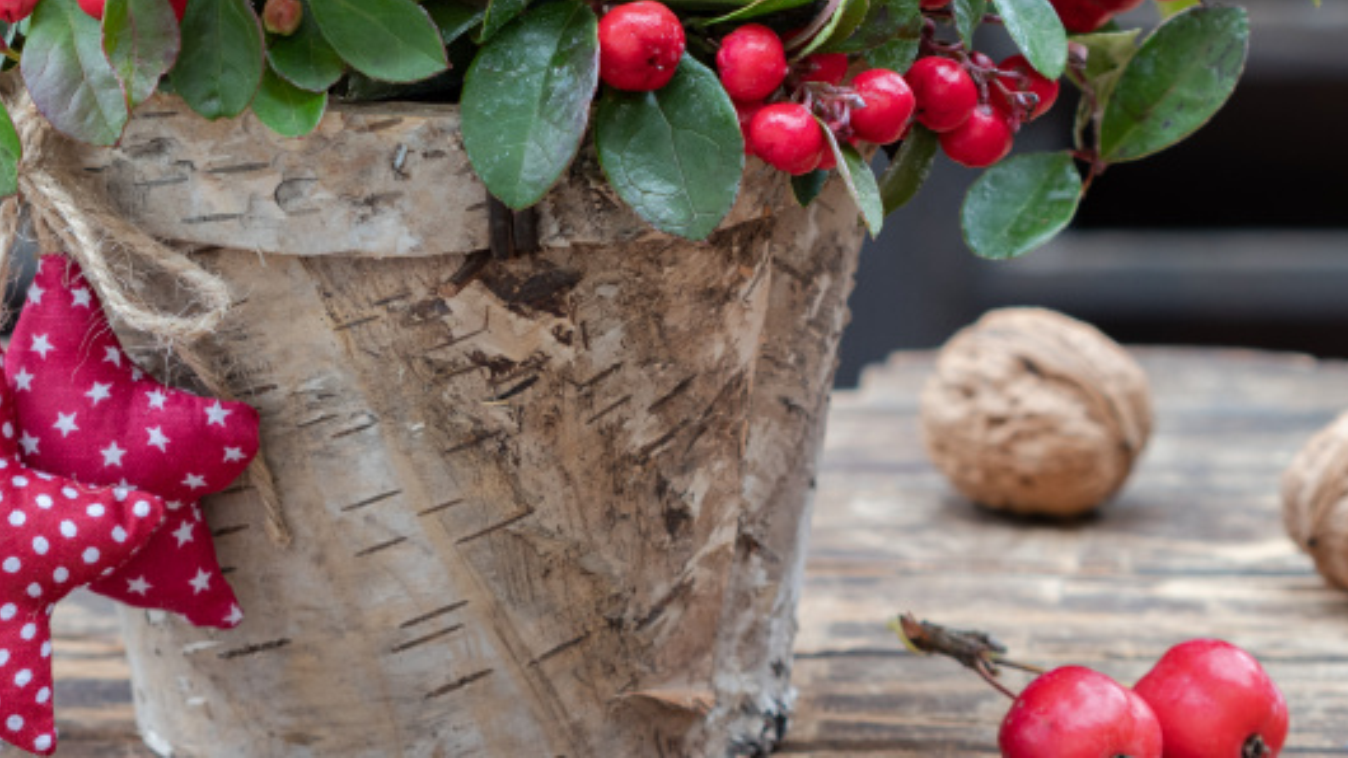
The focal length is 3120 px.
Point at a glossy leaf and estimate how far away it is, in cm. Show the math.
Pixel: (530, 100)
Endpoints: (499, 199), (563, 1)
Span in pixels = sqrt((563 - 499)**2 + (199 - 1)**2) = 208 px
Physical span ~ 3.0 cm
Distance = focal length * physical span / span in pixels = 3120 * 3.0 / 208 = 45.0 cm
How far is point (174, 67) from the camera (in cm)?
45.6
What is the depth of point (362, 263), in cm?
47.4
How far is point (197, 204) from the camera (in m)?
0.474
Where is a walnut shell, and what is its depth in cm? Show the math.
Pixel: (1036, 413)
Endpoints: (921, 395), (1148, 433)
Span in pixels = sqrt((1148 - 921)**2 + (433 - 395)**2) = 230 px
Physical span ~ 4.6 cm
Distance = focal length * physical span / span in pixels = 3120 * 4.6 / 230 = 62.4 cm
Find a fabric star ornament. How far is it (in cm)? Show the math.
Pixel: (128, 441)
Endpoints: (31, 283), (237, 621)
Span in pixels = sqrt((237 - 31)**2 + (621 - 283)**2) = 396 px
Physical span ~ 6.3 cm
Distance = focal length * physical span / span in pixels = 3120 * 6.3 / 396 = 49.6 cm
